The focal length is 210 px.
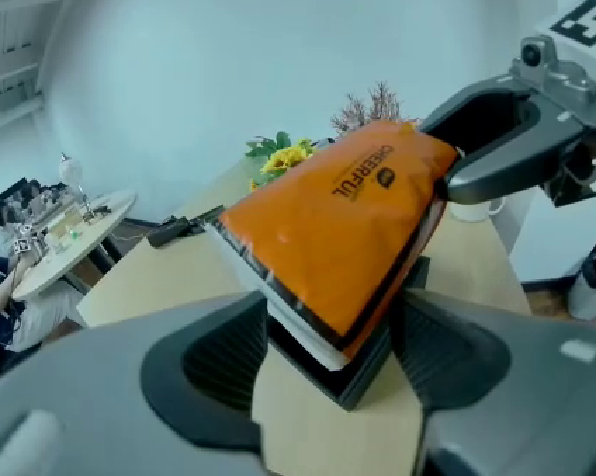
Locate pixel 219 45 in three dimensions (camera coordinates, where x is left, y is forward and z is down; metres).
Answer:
(0.436, 0.774, -0.932)

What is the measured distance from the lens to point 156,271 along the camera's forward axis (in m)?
0.55

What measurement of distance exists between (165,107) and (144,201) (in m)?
1.44

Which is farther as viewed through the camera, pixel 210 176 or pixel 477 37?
pixel 210 176

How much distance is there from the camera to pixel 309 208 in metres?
0.10

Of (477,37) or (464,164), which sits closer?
(464,164)

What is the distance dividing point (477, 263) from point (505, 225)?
730 millimetres

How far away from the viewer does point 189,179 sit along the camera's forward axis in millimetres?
1581

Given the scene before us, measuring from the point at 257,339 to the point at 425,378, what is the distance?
6.8 cm

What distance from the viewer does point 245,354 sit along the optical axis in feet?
0.27

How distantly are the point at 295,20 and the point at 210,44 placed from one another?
0.51 metres

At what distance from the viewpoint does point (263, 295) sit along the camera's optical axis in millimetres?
99

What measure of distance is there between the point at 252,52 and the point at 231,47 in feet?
0.43

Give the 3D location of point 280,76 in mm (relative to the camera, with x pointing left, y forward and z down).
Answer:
(103, 790, -726)

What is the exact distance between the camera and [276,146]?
0.76 m

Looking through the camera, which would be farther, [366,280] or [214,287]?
[214,287]

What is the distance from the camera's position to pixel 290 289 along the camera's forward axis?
85 mm

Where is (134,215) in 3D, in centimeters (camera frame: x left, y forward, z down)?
(230.5, 266.5, -21.5)

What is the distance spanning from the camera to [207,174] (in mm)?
1458

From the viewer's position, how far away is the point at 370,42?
1.824 feet

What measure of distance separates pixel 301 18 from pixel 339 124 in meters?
0.59

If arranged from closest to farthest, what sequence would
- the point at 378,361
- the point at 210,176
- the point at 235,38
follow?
the point at 378,361 < the point at 235,38 < the point at 210,176

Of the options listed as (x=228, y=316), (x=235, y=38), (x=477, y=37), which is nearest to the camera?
(x=228, y=316)
